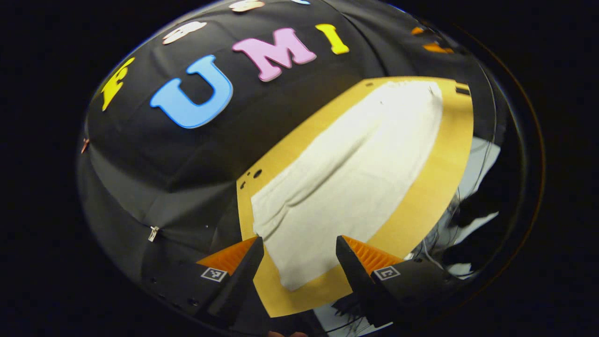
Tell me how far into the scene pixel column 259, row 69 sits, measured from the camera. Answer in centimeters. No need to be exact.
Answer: The camera is 50 cm from pixel column 259, row 69.
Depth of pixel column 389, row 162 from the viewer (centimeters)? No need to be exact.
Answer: Approximately 29 cm.
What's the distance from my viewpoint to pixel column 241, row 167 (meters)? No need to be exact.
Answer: Close to 0.74 m.
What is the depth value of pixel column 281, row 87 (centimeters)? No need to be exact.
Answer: Approximately 59 cm.
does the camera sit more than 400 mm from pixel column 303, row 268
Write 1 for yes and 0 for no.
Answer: 0
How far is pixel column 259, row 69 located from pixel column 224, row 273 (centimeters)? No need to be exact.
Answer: It's about 74 cm.
